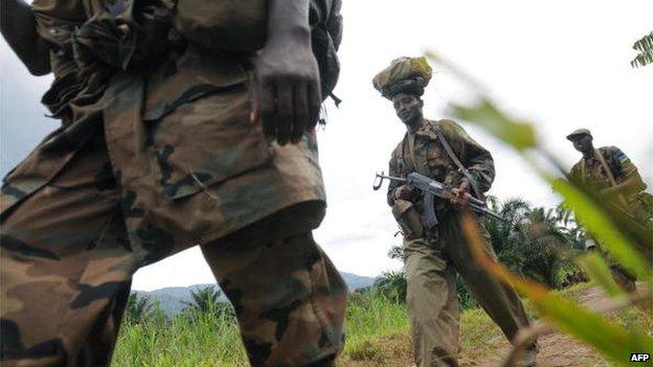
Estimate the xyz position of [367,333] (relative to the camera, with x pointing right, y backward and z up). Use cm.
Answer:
(43, -700, -156)

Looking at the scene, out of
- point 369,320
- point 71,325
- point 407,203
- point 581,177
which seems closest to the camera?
point 581,177

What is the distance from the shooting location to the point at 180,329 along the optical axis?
5.08 m

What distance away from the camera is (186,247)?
4.17 feet

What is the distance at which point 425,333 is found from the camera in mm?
3424

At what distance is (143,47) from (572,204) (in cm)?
120

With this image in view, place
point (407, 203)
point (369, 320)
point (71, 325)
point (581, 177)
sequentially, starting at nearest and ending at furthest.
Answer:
1. point (581, 177)
2. point (71, 325)
3. point (407, 203)
4. point (369, 320)

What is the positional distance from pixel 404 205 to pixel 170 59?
2.88m

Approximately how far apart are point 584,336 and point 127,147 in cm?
116

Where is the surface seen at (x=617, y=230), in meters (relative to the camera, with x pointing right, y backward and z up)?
(0.13, -0.30, -0.02)

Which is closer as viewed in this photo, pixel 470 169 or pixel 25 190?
pixel 25 190

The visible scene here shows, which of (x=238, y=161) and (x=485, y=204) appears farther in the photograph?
(x=485, y=204)

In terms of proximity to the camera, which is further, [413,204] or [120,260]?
[413,204]

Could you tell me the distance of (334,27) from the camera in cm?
162

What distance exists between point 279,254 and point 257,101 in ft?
1.04

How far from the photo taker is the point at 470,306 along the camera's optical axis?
13.9m

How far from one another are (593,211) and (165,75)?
1194 mm

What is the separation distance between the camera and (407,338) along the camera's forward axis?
609 centimetres

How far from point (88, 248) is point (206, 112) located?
1.14 ft

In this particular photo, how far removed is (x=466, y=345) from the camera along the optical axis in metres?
5.85

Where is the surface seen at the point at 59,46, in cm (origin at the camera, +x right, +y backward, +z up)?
(-61, -152, 31)

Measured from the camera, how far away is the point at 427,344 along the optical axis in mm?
3383

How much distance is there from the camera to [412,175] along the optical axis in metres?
4.25
